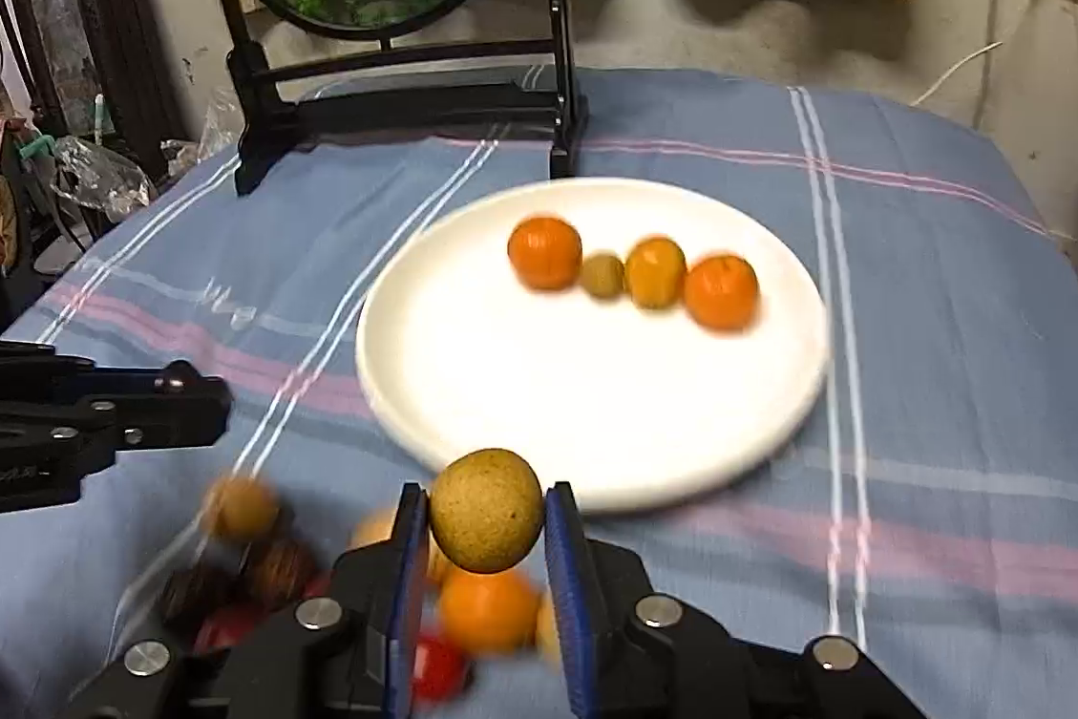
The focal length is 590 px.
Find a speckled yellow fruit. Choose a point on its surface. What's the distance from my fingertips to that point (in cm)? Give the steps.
Where the fingertips would meet: pixel (496, 514), depth ≈ 12.9 cm
Speckled yellow fruit: pixel (485, 497), depth ≈ 11.3 cm
Ahead = object depth - fingertip depth = 11.3 - 12.9 = -1.6 cm
Right of the fingertips ≈ -0.2 cm
Down from the fingertips ≈ -0.8 cm
Distance = sqrt(ahead^2 + right^2 + down^2) = sqrt((-1.6)^2 + (-0.2)^2 + (-0.8)^2) = 1.8 cm
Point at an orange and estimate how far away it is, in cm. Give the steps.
Position in the image: (543, 243)
Edges: (544, 216), (544, 290)
Size in pixels = 290 - 216 = 74 px
Real size ≈ 4.5 cm
Distance from the camera = focal length * real size / size in pixels = 590 * 4.5 / 74 = 35.9 cm
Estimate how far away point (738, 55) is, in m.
0.937
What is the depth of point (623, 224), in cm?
38.3
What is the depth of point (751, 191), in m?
0.403
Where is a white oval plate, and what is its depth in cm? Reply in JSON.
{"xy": [639, 407], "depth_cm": 28.9}
